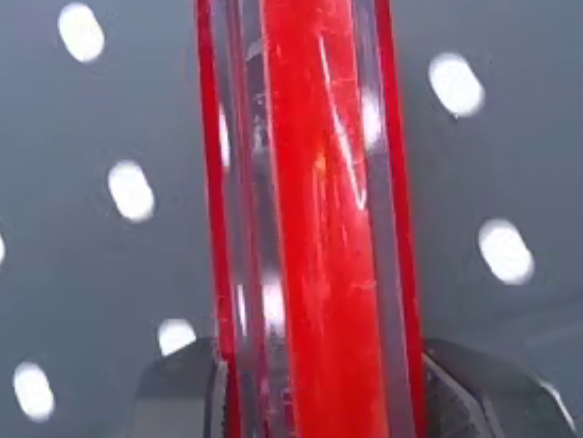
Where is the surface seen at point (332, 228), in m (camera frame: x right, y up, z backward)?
(0.004, -0.001, -0.082)

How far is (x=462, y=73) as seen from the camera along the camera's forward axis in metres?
0.12

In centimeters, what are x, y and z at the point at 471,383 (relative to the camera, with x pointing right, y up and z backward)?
(1.8, -1.6, -8.2)

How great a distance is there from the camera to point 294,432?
0.270 feet

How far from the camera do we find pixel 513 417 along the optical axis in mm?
76

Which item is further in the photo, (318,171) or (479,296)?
(479,296)

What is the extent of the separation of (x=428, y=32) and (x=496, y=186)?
0.95 inches

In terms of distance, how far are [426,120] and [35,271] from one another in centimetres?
6.3

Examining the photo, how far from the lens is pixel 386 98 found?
0.290ft

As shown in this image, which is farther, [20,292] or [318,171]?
[20,292]

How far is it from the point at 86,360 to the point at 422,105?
6.3 cm

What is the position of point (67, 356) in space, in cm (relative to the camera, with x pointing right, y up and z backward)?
(-3.5, -2.1, -12.7)

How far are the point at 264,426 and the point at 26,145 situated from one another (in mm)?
68

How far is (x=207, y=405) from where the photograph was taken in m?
0.08

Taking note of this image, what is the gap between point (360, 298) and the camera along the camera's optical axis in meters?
0.08

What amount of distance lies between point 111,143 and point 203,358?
0.05 meters

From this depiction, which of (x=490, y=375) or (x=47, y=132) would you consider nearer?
(x=490, y=375)

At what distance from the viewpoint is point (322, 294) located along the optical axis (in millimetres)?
81

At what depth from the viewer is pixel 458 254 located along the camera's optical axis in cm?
12.2

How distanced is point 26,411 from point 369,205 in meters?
0.07

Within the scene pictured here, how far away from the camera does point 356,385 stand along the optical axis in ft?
0.27
